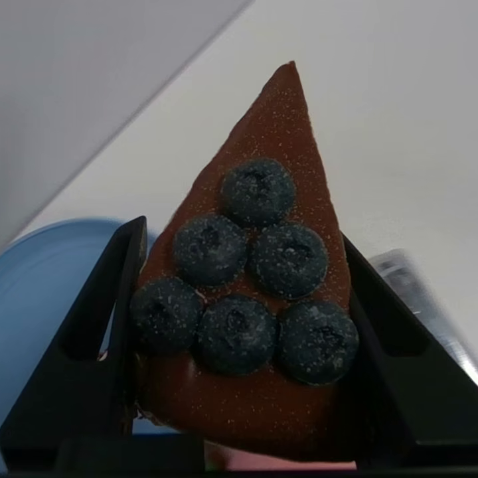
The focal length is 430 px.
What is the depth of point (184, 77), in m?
0.36
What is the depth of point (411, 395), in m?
0.08
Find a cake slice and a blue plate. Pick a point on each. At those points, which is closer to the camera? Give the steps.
Cake slice: pixel (232, 389), depth ≈ 9.3 cm
Blue plate: pixel (16, 303), depth ≈ 32.1 cm
Comparison: 9.3 < 32.1
Closer: cake slice
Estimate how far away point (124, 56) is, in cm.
31.8
